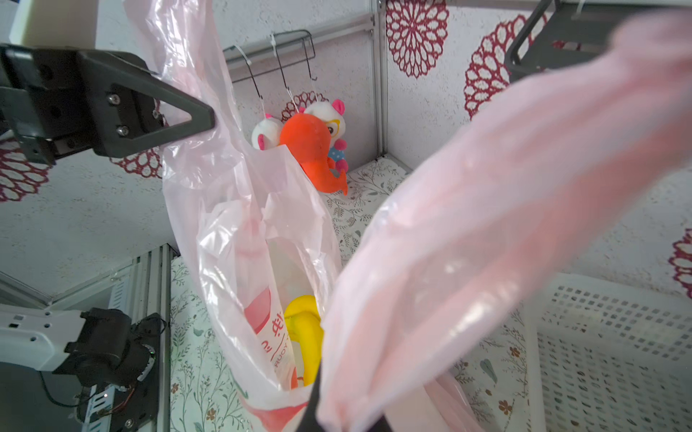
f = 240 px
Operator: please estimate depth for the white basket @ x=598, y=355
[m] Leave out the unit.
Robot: 0.378
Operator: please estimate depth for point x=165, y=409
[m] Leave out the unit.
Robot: 0.420
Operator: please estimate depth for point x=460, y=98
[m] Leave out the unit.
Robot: 0.533
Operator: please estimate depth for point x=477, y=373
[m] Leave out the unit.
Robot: 0.387
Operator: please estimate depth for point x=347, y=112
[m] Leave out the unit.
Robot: 0.740
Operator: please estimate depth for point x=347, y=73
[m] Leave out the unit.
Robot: 0.675
